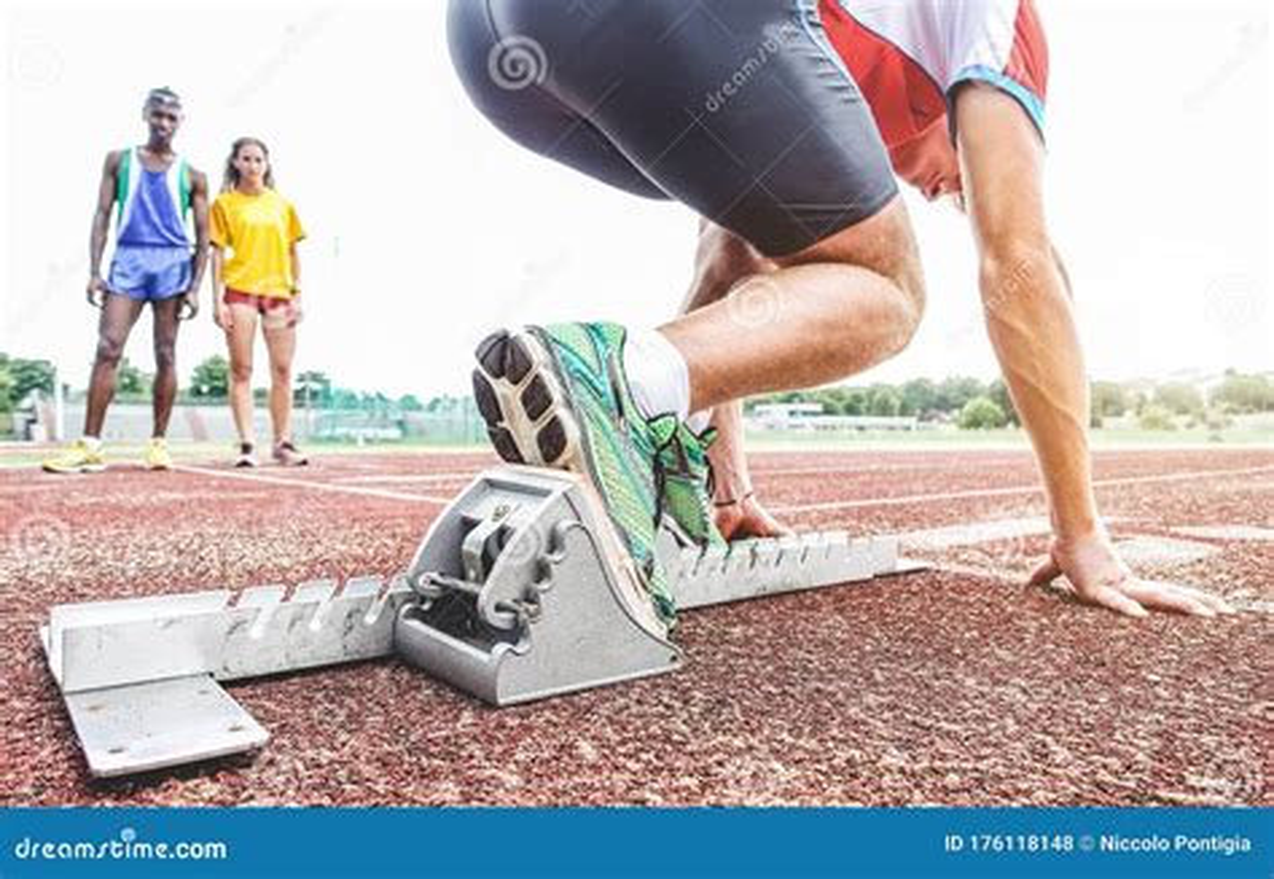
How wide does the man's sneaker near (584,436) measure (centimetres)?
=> 11.4
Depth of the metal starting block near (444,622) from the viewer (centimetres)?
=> 107.2
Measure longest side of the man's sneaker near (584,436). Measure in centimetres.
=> 27.1
